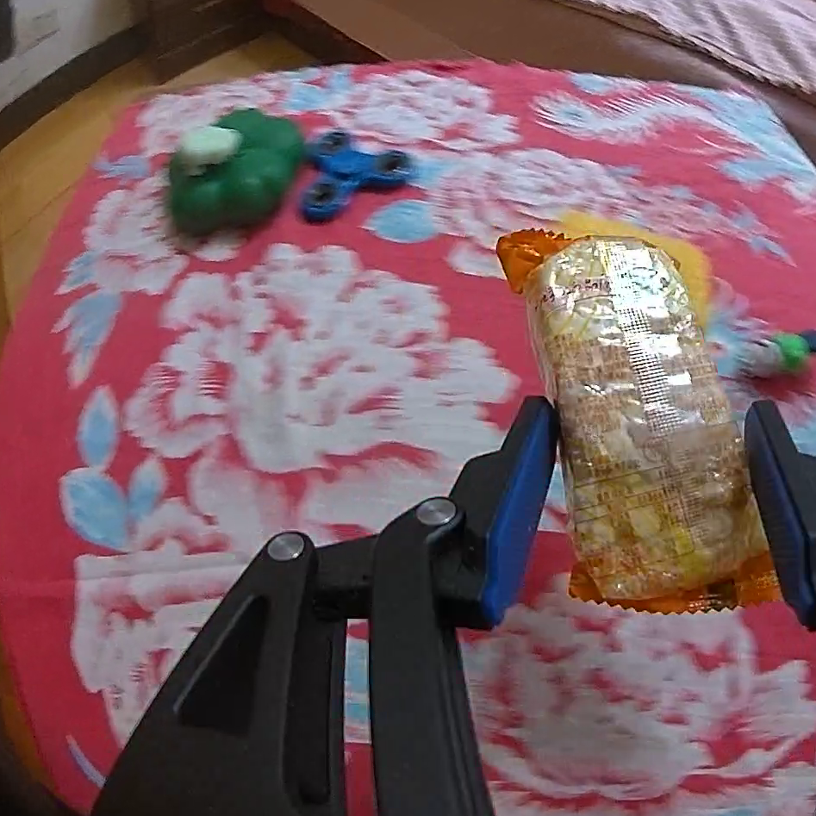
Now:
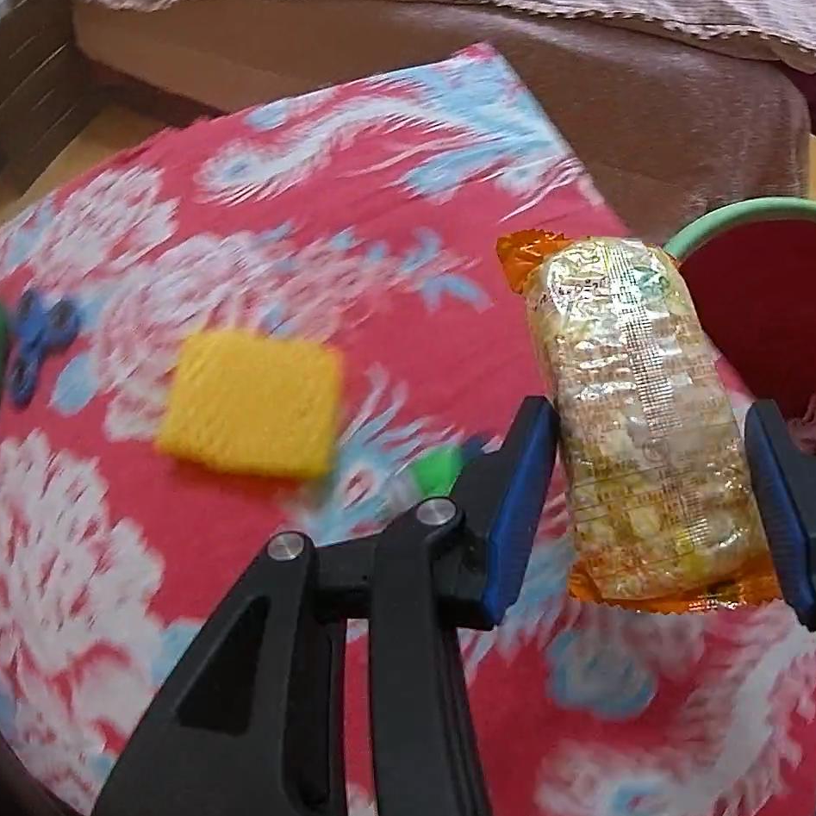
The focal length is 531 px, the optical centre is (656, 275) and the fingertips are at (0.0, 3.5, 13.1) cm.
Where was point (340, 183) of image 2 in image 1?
[671, 153]
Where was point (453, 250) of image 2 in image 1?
[764, 223]
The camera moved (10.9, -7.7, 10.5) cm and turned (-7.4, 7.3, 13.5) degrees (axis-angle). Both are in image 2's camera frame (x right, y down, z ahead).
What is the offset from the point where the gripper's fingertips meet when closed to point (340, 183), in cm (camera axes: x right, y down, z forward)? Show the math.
Match in image 1: (671, 153)
Lens distortion: too large to triangulate
Depth: about 24.6 cm
Right of the camera: about -17.0 cm
Down from the camera: about -4.9 cm
From the fingertips = (right, down, depth) - fingertips = (-17.0, -4.9, 24.6) - (0.0, 3.5, 13.1) = (-17.0, -8.4, 11.5) cm
Would closing now pinch that exact spot? no
